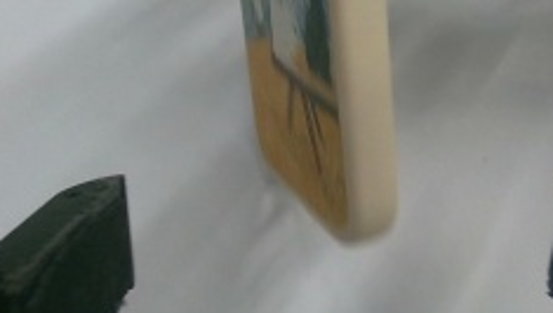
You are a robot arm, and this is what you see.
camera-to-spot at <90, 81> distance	232 millimetres
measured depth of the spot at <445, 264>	175 millimetres
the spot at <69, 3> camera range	266 millimetres
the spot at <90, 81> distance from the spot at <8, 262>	177 millimetres
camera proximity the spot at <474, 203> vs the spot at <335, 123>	the spot at <335, 123>
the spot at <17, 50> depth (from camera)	245 millimetres
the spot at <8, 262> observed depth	67 millimetres
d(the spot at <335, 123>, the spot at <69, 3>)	209 millimetres
